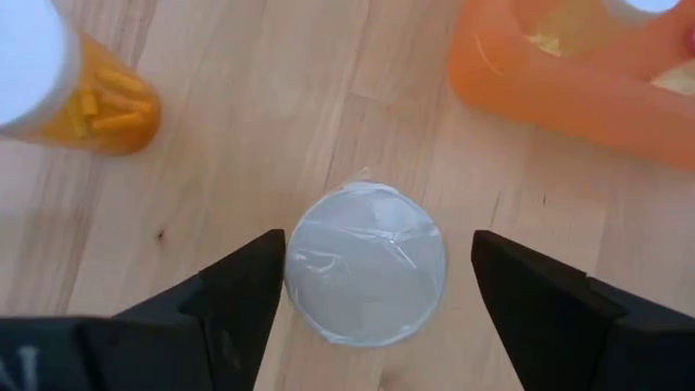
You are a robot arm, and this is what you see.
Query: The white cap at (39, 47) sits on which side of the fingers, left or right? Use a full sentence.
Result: From the hand's current position, the white cap at (39, 47) is to the left.
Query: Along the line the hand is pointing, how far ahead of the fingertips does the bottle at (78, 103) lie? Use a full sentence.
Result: The bottle at (78, 103) lies ahead of the gripper tips, along the gripper axis, by 0.6 cm.
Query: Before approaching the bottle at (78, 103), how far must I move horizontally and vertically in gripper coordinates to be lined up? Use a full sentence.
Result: Aligning the claw with the bottle at (78, 103) in the end effector's frame takes 8.6 cm to the left and 4.6 cm up.
